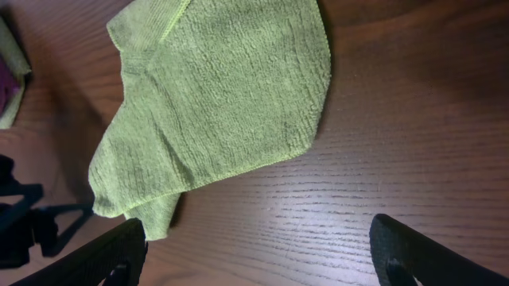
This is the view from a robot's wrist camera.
Right now, the loosely green microfibre cloth at <225, 58> is 13.8 centimeters from the gripper tips.
